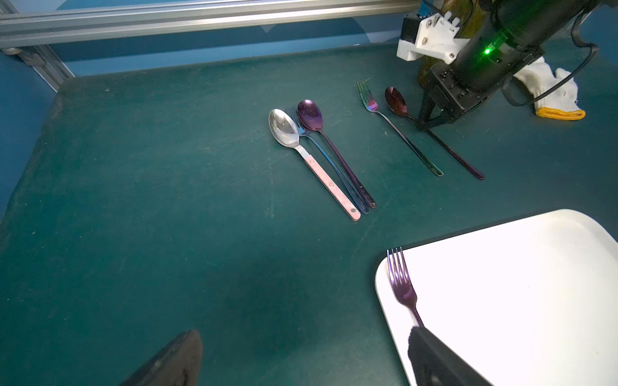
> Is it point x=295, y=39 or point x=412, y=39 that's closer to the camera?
point x=412, y=39
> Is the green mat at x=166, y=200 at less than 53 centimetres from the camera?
yes
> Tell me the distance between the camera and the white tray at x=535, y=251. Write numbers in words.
twenty-seven centimetres
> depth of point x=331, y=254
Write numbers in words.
twenty-six centimetres
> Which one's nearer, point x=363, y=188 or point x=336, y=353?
point x=336, y=353
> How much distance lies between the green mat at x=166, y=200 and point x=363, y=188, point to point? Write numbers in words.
twenty-seven centimetres
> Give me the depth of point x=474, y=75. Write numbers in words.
twenty-five centimetres
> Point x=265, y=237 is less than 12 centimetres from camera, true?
no
